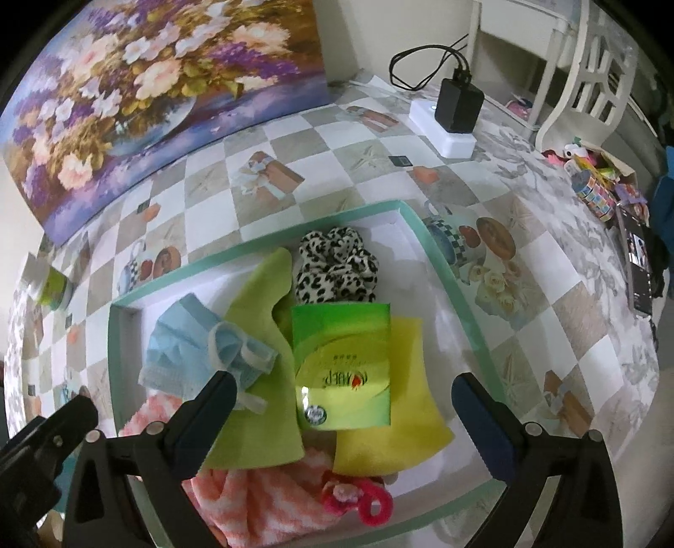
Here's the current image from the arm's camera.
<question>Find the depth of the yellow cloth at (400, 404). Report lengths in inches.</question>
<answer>5.5 inches</answer>
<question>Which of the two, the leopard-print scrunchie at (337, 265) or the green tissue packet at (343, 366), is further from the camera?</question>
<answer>The leopard-print scrunchie</answer>
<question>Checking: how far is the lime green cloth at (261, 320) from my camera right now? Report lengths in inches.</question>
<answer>6.3 inches</answer>
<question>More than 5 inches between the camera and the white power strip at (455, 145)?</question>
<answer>Yes</answer>
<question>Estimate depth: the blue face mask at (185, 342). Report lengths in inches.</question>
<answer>5.3 inches</answer>
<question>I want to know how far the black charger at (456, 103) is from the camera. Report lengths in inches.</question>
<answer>8.3 inches</answer>
